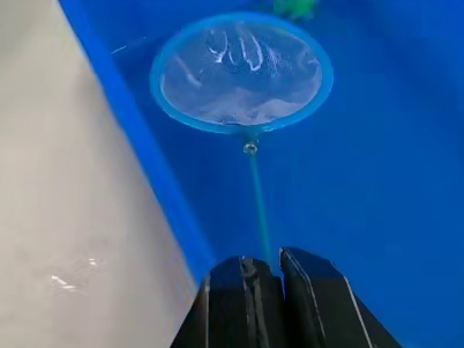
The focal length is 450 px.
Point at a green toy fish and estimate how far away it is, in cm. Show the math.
Location: (297, 6)
Edge pixels: (274, 6), (314, 6)
Size in pixels = 314 - 274 = 40 px
Real size: about 2.8 cm
Distance = focal length * real size / size in pixels = 450 * 2.8 / 40 = 31.5 cm
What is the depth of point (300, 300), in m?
0.07
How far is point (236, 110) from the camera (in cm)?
19.3
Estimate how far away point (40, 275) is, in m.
0.26
